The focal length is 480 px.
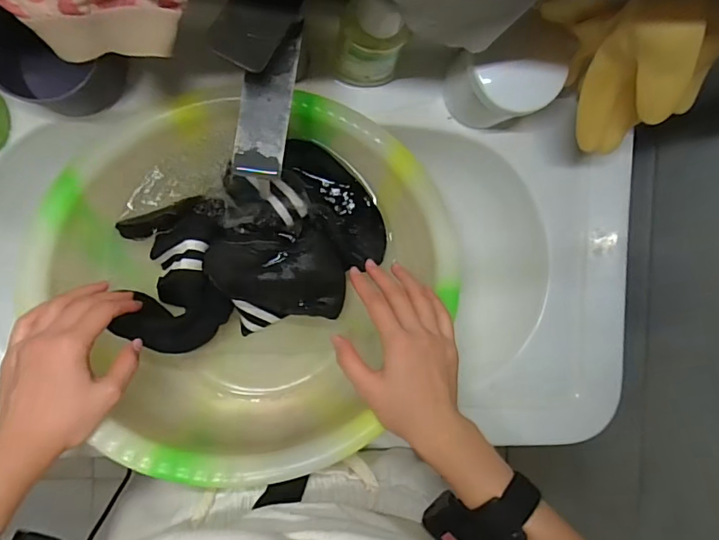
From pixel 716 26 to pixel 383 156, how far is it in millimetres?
295

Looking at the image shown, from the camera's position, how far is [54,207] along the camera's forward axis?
43.9 cm

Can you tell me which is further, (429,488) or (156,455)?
(429,488)

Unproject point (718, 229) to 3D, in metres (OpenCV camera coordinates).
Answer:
(0.567, -0.064, 0.761)

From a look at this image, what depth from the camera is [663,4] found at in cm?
31.2

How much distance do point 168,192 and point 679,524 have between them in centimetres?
94.6

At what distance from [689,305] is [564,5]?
2.118 ft

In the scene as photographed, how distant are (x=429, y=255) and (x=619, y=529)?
0.801 metres

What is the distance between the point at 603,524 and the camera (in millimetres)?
964

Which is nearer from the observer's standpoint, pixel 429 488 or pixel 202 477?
pixel 202 477

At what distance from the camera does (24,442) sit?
13.25 inches

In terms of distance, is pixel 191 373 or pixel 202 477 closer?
pixel 202 477

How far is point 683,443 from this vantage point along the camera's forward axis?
815mm

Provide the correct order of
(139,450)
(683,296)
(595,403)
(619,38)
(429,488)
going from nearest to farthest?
1. (619,38)
2. (139,450)
3. (429,488)
4. (595,403)
5. (683,296)

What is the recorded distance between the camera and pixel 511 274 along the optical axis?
0.591 metres

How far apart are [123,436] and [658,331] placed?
88.0cm

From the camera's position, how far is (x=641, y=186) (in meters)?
0.894

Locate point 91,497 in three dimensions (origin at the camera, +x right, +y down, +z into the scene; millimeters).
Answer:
(-349, 296, 626)

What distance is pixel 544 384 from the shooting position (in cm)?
57.8

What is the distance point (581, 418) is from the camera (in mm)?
569

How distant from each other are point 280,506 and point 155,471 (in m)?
0.108

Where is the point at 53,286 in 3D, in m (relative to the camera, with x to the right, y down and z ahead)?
(-0.280, 0.015, 0.439)

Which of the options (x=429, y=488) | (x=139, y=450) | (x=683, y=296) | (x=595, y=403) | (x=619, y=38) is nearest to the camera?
(x=619, y=38)
